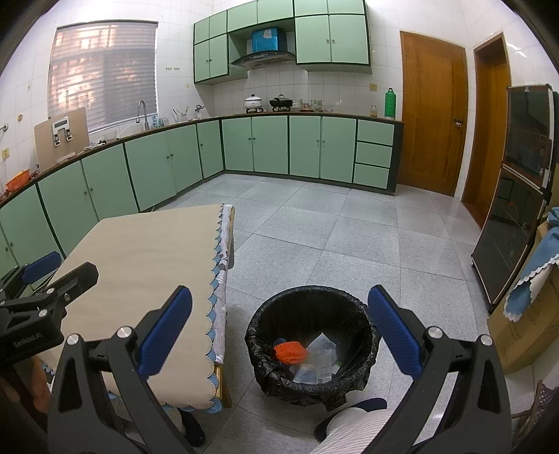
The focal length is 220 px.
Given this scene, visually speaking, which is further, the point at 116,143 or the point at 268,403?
the point at 116,143

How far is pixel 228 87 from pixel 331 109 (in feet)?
5.140

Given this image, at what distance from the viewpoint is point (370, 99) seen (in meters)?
2.006

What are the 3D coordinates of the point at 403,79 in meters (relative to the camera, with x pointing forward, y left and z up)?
(1.697, -1.403, 1.709)

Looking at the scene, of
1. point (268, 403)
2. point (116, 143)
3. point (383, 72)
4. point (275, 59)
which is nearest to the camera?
point (268, 403)

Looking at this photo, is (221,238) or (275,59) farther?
(275,59)

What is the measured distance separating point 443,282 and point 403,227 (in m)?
0.602

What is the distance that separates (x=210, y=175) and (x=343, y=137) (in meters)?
1.630

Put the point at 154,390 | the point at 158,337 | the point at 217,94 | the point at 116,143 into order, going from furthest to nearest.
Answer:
the point at 217,94 → the point at 116,143 → the point at 154,390 → the point at 158,337

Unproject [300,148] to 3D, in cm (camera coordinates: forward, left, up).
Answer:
(217.5, -21.5, 85.3)

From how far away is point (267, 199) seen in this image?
76.19 inches

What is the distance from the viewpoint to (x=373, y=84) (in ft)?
6.209

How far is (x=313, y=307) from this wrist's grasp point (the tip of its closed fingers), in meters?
0.562

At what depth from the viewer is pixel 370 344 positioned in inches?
18.00

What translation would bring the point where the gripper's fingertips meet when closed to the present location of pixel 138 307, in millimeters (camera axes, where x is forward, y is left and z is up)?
(182, 263, -109)

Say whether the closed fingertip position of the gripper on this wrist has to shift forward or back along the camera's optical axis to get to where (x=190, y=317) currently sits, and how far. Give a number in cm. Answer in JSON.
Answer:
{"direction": "forward", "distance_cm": 17.6}

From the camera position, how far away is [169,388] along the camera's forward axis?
0.199m

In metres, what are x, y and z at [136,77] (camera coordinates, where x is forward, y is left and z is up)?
(1.542, 1.648, 1.725)

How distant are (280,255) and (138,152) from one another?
60.96 inches

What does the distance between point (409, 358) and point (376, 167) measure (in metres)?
2.175

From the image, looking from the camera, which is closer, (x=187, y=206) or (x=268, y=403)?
(x=268, y=403)

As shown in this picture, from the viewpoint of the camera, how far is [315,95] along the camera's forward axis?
7.361 feet

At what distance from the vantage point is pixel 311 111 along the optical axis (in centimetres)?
203.0

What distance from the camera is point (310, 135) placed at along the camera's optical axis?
81.07 inches

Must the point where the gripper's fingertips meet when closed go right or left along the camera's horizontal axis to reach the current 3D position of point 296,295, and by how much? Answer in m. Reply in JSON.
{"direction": "right", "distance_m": 0.047}

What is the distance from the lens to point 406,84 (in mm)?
1709

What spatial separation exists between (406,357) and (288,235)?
1.362 m
